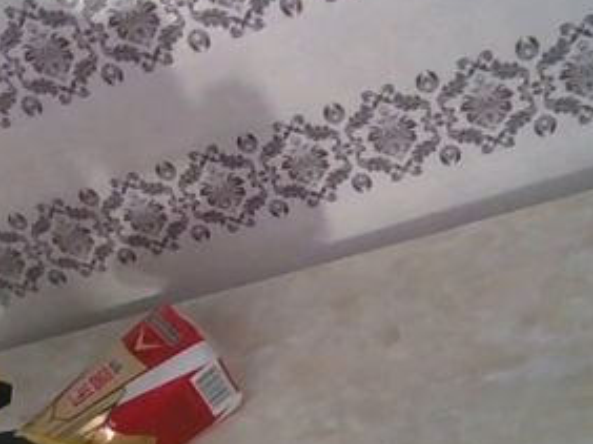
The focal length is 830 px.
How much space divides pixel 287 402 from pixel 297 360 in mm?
33

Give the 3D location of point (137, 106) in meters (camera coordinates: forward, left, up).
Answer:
(0.526, 0.102, 0.074)

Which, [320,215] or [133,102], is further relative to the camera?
[320,215]

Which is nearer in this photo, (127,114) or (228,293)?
(127,114)

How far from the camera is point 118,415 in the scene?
447 millimetres

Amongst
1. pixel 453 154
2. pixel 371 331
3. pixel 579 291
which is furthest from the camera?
pixel 453 154

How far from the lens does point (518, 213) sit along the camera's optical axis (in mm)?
546

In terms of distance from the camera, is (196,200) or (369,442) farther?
(196,200)

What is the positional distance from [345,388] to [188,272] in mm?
175

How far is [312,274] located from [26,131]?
215 millimetres

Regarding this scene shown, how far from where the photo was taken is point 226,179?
56.0 cm

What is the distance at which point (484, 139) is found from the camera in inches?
21.39

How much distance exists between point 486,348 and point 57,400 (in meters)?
0.25

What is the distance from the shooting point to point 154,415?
0.46 m

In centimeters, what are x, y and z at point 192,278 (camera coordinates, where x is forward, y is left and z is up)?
(61.1, 7.8, -4.2)

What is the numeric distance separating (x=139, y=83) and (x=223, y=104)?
0.05 metres

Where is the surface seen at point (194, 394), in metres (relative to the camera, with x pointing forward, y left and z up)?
(0.466, 0.059, -0.099)

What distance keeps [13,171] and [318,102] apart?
213mm

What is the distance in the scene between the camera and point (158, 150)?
0.55 metres

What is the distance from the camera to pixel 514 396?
0.44 meters

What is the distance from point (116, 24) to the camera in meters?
0.49

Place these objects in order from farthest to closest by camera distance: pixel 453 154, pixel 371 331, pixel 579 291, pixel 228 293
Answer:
pixel 228 293 → pixel 453 154 → pixel 371 331 → pixel 579 291

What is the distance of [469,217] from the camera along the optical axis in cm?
57.4
